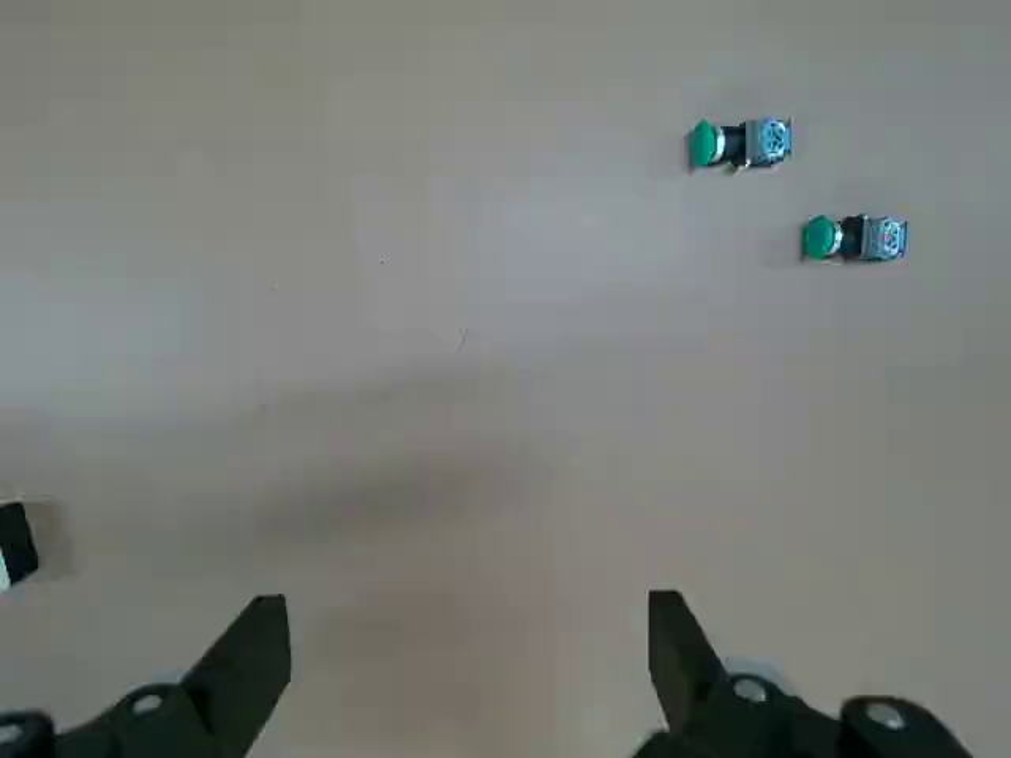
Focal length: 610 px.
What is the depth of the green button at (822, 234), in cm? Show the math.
Real size: about 3.8 cm
Endpoints: (822, 215), (822, 258)
Apparent size = 258 - 215 = 43 px
Depth = focal length * real size / apparent size = 610 * 3.8 / 43 = 53.9 cm
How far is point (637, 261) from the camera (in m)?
0.554
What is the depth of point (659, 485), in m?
0.585
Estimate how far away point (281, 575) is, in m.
0.591
